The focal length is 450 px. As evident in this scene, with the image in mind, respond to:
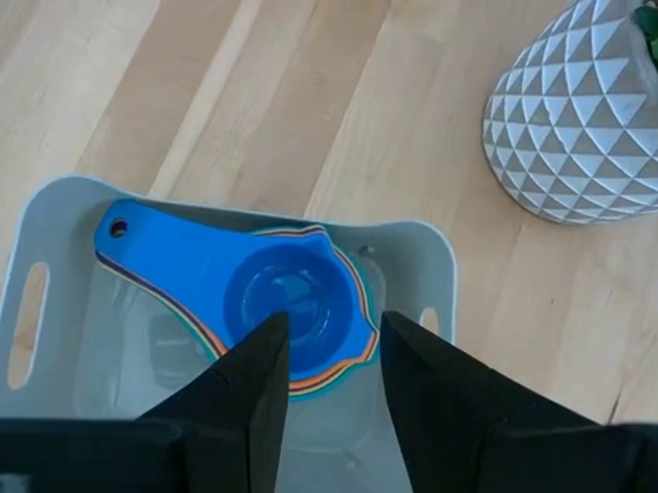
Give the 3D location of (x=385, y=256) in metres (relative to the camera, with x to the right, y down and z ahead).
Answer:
(0.032, 0.006, 0.264)

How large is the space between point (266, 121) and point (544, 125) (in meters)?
0.163

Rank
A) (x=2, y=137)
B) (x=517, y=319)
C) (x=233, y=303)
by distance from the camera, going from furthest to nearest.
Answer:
(x=517, y=319), (x=2, y=137), (x=233, y=303)

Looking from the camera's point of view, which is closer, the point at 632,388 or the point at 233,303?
the point at 233,303

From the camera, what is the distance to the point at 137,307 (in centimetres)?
25.4

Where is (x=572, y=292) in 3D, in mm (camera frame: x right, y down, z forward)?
(163, 31, 312)

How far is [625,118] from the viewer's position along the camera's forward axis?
0.207 m

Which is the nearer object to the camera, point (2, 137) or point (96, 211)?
point (96, 211)

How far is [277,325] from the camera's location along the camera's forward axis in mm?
96

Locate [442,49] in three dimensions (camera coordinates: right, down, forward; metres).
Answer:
(0.079, -0.139, 0.322)

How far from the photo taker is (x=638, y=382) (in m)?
0.312

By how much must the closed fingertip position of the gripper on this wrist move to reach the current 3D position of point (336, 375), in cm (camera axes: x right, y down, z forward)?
(0.2, 4.0, 9.7)

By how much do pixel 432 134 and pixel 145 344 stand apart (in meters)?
0.230

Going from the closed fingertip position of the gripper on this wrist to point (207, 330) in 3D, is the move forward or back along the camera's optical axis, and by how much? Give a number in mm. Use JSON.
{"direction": "forward", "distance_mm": 88}

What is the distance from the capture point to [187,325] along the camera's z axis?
201mm

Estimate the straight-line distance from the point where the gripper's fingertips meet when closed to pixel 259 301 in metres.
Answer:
0.107

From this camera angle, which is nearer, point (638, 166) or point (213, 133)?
point (638, 166)

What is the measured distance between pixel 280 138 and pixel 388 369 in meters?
0.218

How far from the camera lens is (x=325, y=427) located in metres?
0.264

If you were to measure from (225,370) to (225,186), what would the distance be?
0.716 feet

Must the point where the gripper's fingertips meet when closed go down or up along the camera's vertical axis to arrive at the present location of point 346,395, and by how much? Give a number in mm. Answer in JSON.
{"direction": "down", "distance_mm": 70}

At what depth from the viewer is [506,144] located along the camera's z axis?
287mm

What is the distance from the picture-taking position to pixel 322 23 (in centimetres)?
30.6

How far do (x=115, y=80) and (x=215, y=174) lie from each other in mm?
89

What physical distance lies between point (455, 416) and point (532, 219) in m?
0.277

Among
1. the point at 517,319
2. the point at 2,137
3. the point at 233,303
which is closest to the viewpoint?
the point at 233,303

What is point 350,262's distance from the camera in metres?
0.215
